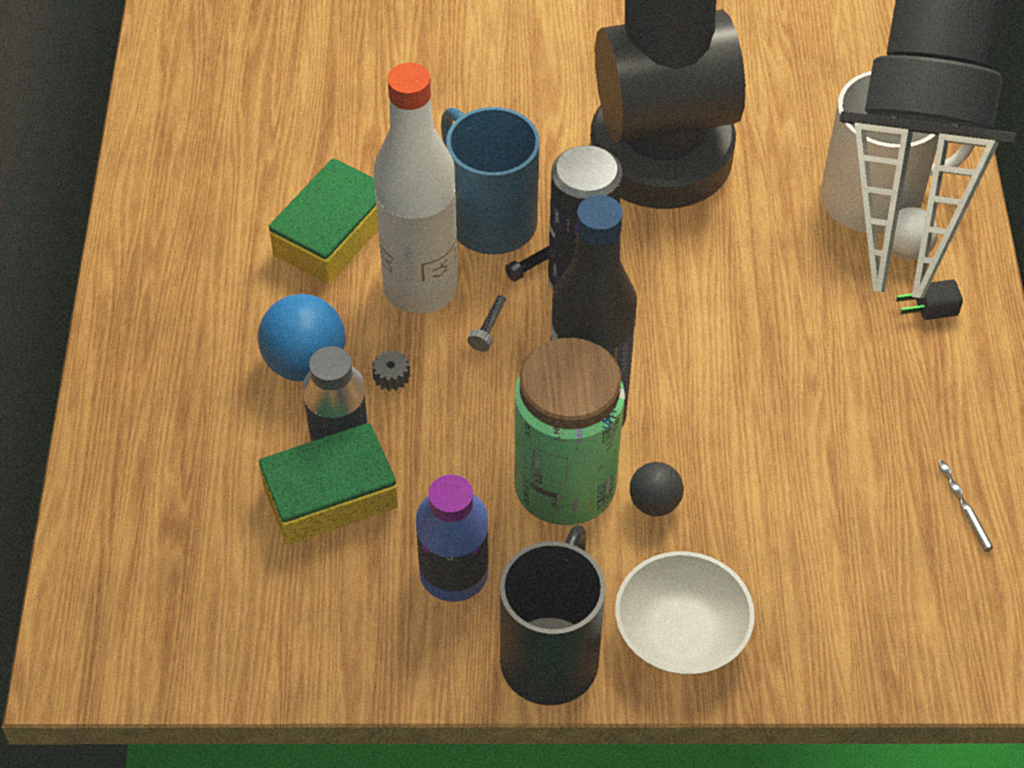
**Question:** what is distance of the bottle near (452, 540) to the camera
**Answer:** 1.28 m

**Question:** From where the camera sits, does point (867, 9) lie nearer than the bolt near (482, 334)? Answer yes or no.
**Answer:** no

**Question:** What distance is point (755, 111) from the camera at?
**Answer:** 1.63 m

**Question:** Find the distance between the mug near (493, 197) and the camera.
**Answer:** 1.48 m

